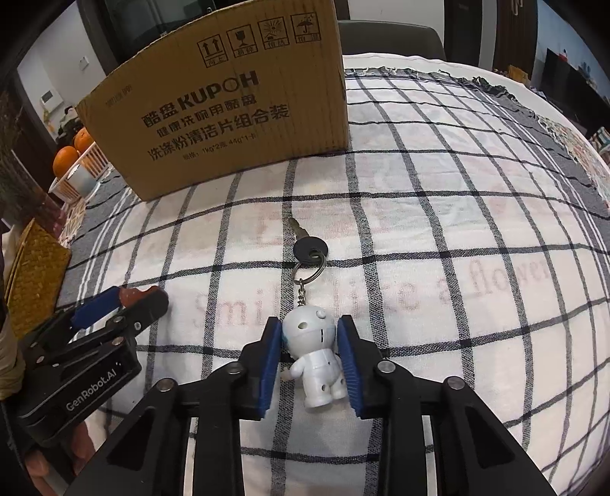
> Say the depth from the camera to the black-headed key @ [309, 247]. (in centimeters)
15.0 centimeters.
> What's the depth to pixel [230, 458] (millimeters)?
41 millimeters.
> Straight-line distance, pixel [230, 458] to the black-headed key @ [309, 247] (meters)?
0.125 meters.
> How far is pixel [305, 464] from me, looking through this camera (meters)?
0.091 meters.
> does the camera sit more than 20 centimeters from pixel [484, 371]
No.
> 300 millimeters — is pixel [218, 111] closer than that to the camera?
Yes.
